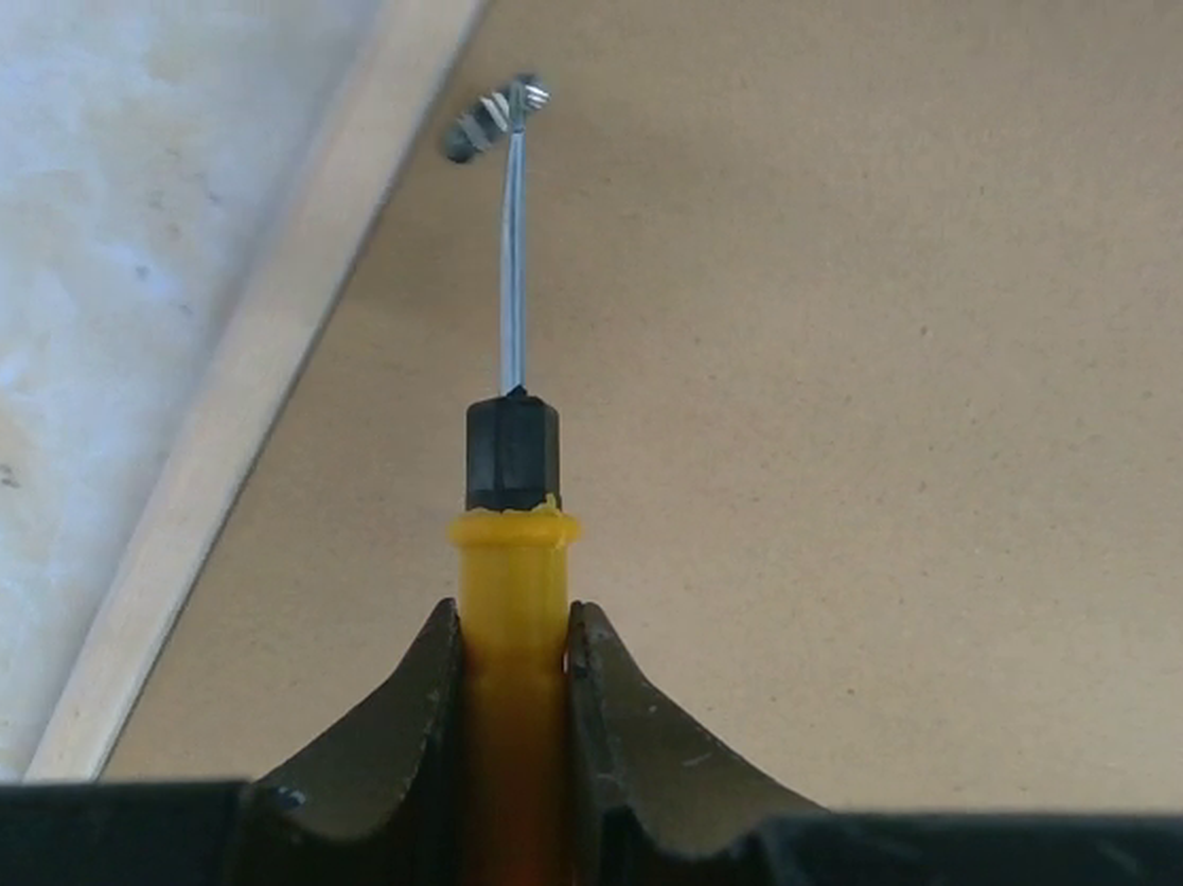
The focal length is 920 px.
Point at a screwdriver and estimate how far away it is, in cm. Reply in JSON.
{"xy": [511, 535], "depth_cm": 12.4}
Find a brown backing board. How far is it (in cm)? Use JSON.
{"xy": [967, 270], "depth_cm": 17.9}
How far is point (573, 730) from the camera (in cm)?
11.9
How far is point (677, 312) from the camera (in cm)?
18.7
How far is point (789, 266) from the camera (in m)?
0.181
